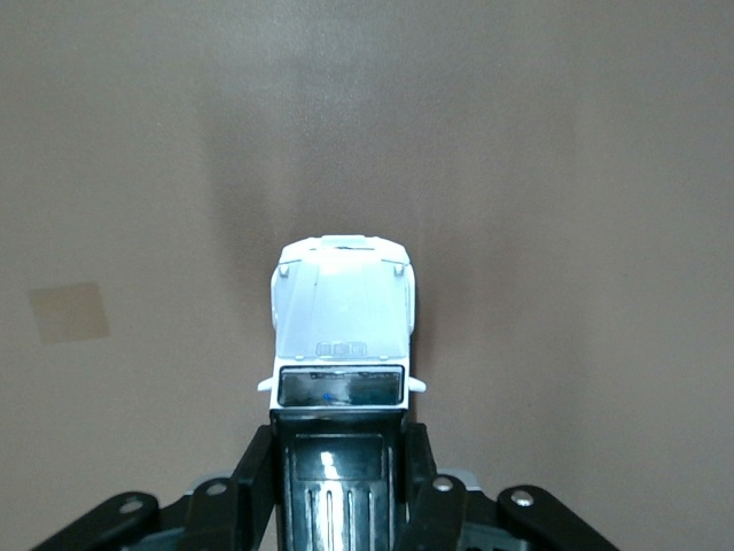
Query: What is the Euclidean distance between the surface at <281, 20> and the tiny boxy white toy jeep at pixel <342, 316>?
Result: 11.1 cm
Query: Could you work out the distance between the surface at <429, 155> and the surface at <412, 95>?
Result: 2.3 cm
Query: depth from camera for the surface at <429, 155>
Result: 17.1 cm
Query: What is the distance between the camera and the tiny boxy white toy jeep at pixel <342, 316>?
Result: 15.2 cm
